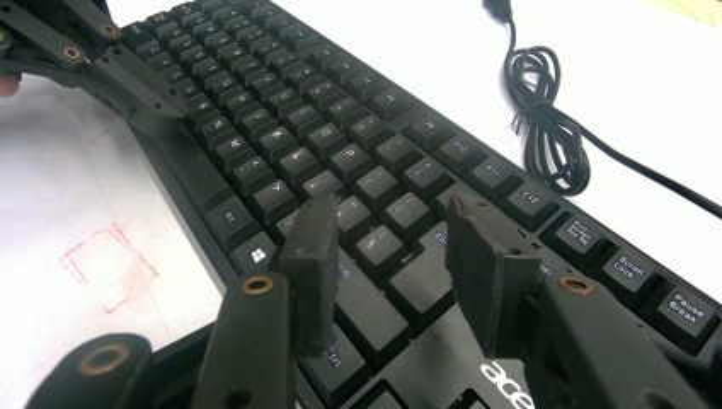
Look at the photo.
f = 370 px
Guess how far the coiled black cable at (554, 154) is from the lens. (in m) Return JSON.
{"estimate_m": 0.19}
